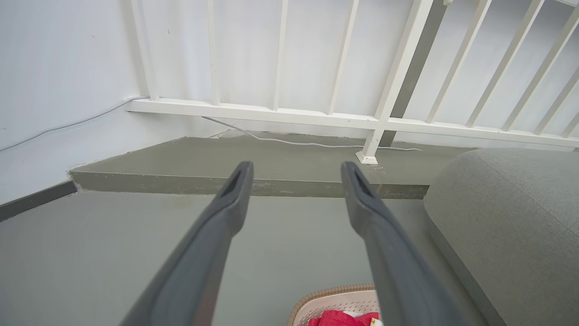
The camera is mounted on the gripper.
How much distance separates the camera from the spot at pixel (79, 205)? In cm, please. No need to be exact. Write numbers in words. Sixty-three centimetres.
How much distance separates the camera from the spot at pixel (363, 78)? In cm, please. No need to be exact. Write numbers in words. Ninety-five centimetres.
How much distance separates the camera from the spot at pixel (193, 196)? In cm, please. No need to be exact. Write numbers in words. Seventy-two centimetres.
